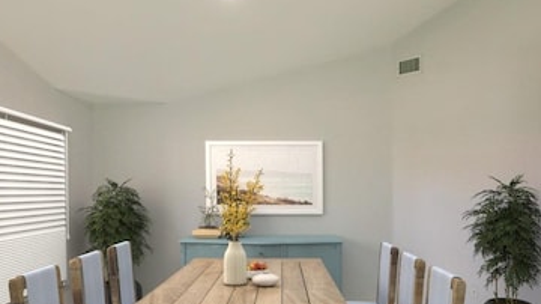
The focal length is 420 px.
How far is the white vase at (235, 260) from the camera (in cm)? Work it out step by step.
Opposite edges: (235, 240), (235, 286)
True span ≈ 29.2 cm
Span in the image = 286 − 240 = 46 px
Depth = focal length × true span ÷ span in the image = 420 × 29.2 ÷ 46 = 266.6 cm
